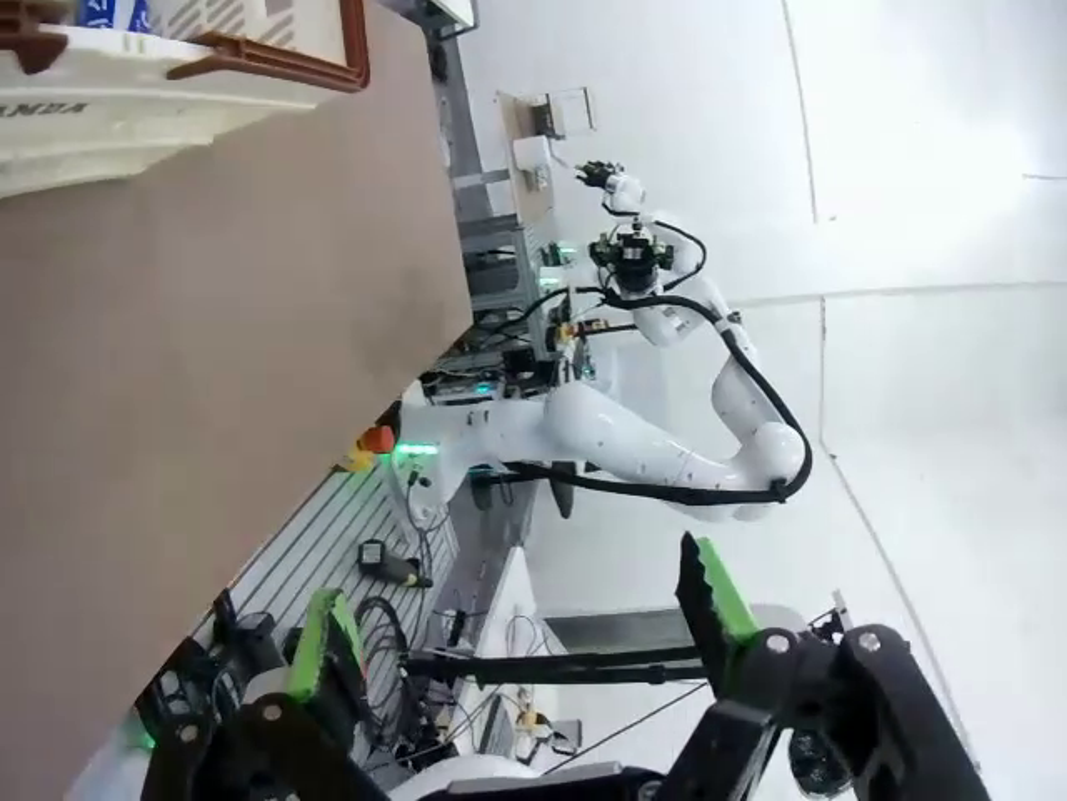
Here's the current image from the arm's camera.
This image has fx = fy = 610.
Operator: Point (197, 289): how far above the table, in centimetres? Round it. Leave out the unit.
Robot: 0
